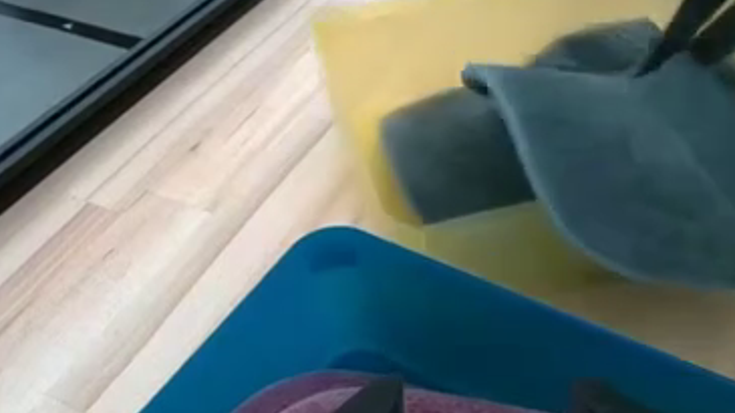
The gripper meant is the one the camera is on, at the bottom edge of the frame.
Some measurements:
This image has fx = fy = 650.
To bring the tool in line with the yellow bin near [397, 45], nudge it left.
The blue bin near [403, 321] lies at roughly 28.8 centimetres from the camera.
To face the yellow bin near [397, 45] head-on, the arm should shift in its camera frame up.
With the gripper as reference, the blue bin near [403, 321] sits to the left.
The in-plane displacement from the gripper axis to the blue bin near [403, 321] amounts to 2.2 centimetres to the left and 5.3 centimetres down.
